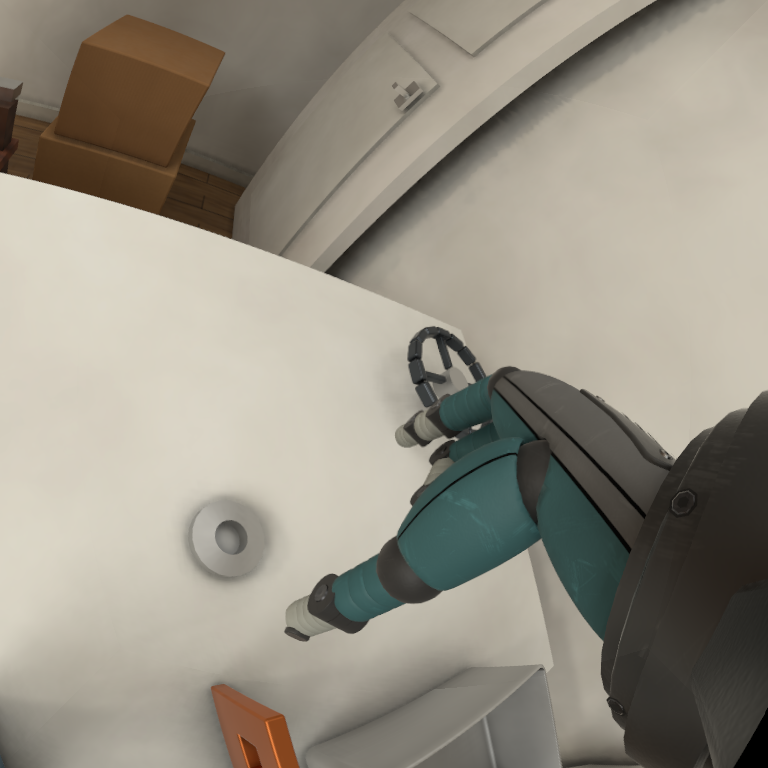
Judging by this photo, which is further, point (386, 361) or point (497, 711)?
point (386, 361)

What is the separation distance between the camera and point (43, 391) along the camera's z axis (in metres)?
0.20

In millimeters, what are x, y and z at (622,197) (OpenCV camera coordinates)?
(462, -361, 598)

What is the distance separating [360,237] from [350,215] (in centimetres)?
25.1

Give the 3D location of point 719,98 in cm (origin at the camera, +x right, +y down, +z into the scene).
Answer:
(67.4, -57.3, 41.9)

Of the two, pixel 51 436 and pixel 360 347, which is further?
pixel 360 347

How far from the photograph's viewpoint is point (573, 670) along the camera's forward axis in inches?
20.39

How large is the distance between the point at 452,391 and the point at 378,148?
31.49 inches

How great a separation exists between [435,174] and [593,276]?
0.58 meters

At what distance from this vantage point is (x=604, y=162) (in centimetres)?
62.7

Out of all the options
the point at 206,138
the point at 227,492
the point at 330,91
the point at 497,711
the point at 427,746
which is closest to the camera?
the point at 427,746

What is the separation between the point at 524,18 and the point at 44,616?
1240 mm

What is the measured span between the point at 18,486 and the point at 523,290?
82.1 cm

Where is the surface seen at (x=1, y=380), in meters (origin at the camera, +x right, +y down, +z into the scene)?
(-0.265, -0.002, 0.178)

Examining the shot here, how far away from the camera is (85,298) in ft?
0.82

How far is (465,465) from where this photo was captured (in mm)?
80

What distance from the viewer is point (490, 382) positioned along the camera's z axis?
121mm

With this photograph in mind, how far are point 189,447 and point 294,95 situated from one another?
78.48 inches

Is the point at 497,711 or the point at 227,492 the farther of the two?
the point at 497,711

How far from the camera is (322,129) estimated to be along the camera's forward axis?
1193 mm

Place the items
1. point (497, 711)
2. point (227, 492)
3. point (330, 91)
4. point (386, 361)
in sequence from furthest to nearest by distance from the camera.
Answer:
point (330, 91) → point (386, 361) → point (497, 711) → point (227, 492)

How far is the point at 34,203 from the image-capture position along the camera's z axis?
0.23 metres

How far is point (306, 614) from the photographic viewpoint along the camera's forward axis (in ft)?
0.33
